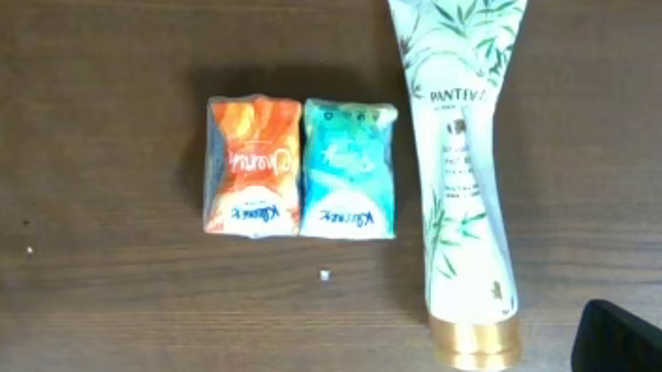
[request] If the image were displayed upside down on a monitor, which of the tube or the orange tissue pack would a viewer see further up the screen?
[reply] The orange tissue pack.
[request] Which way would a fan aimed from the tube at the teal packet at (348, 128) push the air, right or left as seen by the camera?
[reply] Left.
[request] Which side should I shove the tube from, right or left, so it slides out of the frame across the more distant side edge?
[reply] Right.
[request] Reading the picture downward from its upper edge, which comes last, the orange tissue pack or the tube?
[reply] The orange tissue pack.
